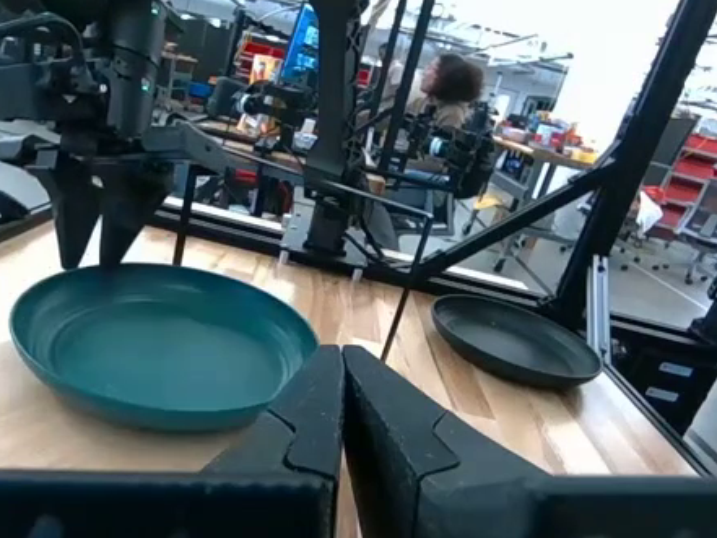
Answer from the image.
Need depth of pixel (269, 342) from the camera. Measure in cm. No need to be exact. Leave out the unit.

42

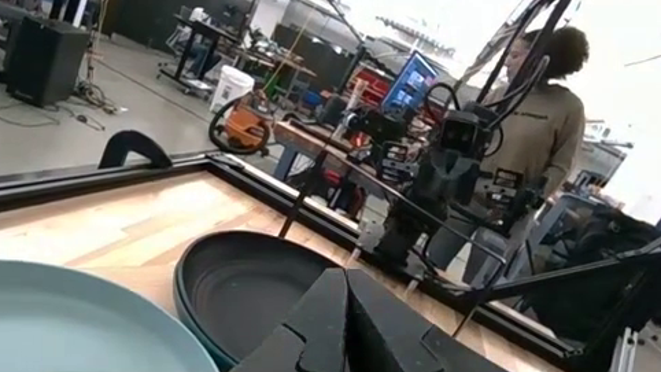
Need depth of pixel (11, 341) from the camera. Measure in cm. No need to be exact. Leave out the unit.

23

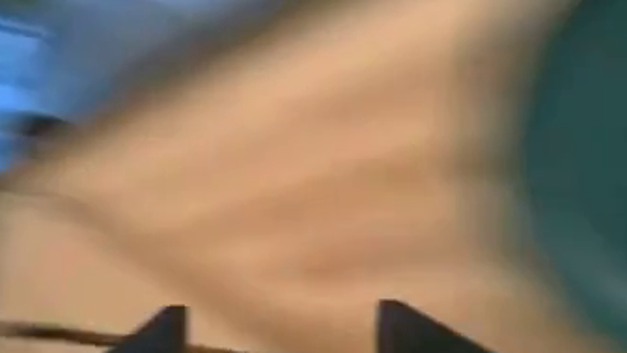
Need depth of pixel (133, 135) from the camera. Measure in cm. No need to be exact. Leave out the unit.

47

